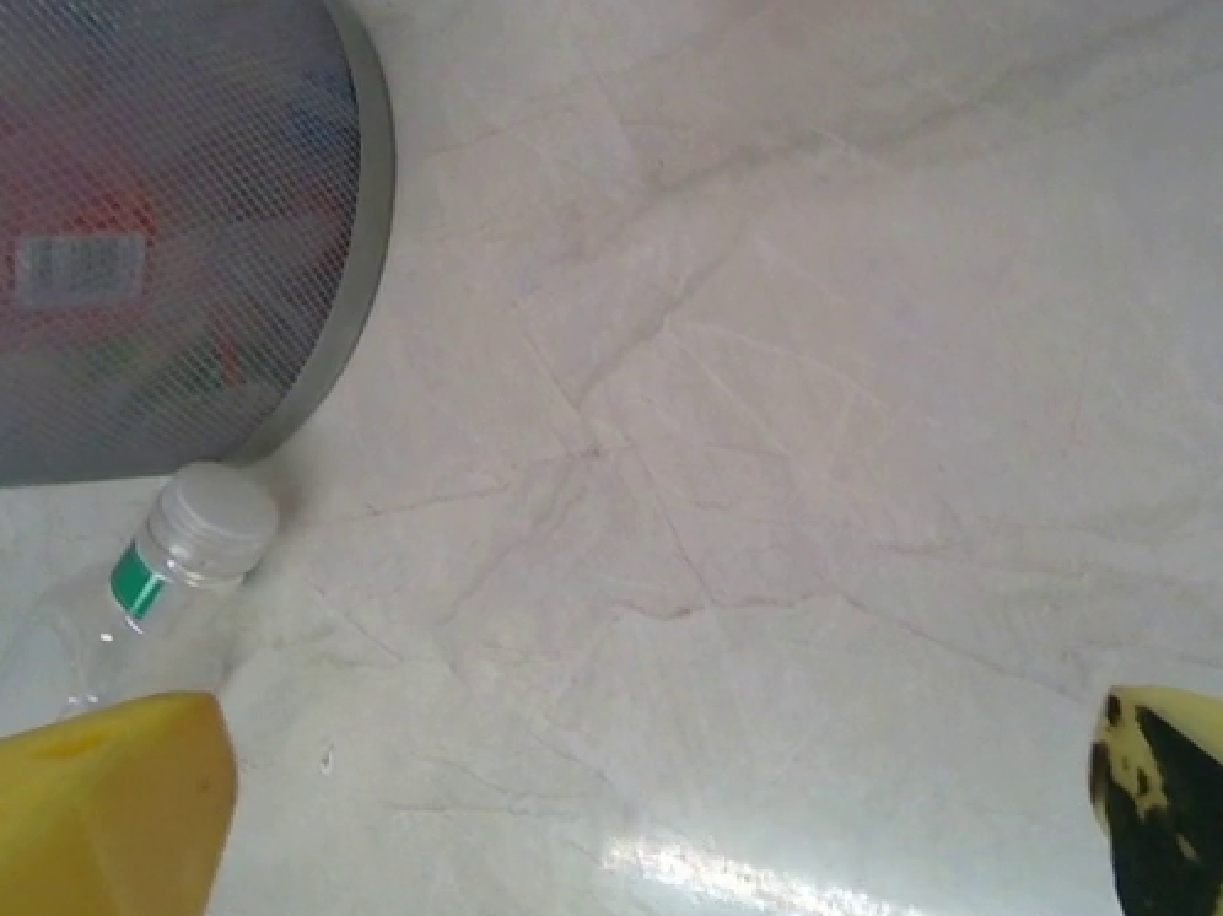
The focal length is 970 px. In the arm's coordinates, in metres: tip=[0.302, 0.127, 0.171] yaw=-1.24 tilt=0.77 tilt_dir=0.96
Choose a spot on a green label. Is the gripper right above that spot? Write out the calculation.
Green label: pixel (133, 583)
Where the gripper would land: (992, 600)
Offset right in the picture ≈ -0.276 m
Offset up in the picture ≈ 0.001 m
Picture right, in the arm's axes = (cos(yaw), sin(yaw)) = (cos(-1.24), sin(-1.24)) = (0.325, -0.946)
Picture up, in the arm's axes = (-sin(yaw), cos(yaw)) = (0.946, 0.325)
Move = offset right · picture right + offset up · picture up = -0.276 · (0.325, -0.946) + 0.001 · (0.946, 0.325) = (-0.089, 0.261) m
New position = tip + move = (0.302, 0.127) + (-0.089, 0.261) = (0.213, 0.388) m
Distance to move = √((-0.089)² + 0.261²) = 0.276 m
Lined up (within 0.02 m)? 0.276 ≥ 0.02, so no
